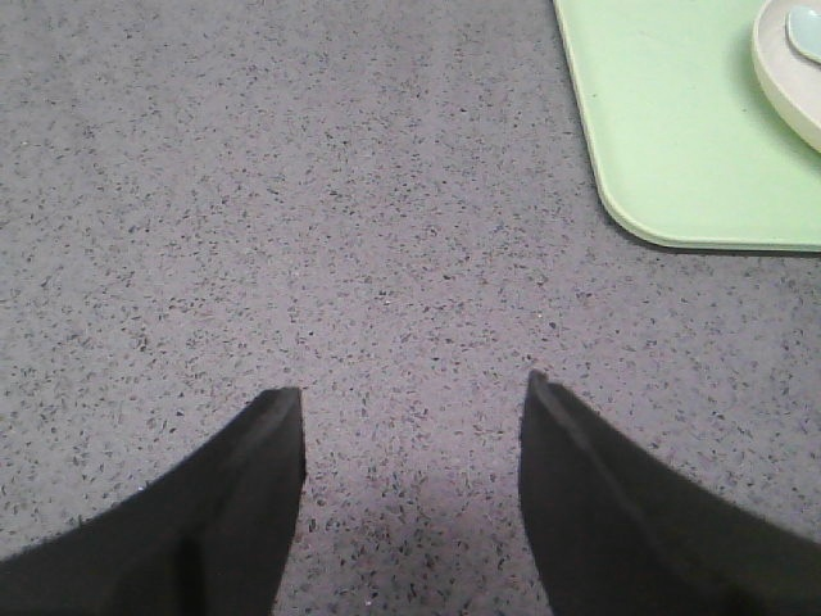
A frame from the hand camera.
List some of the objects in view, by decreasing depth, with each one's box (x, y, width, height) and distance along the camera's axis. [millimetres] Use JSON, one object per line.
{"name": "white bowl", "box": [752, 0, 69, 151], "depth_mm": 392}
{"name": "light green tray", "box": [554, 0, 267, 252], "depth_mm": 355}

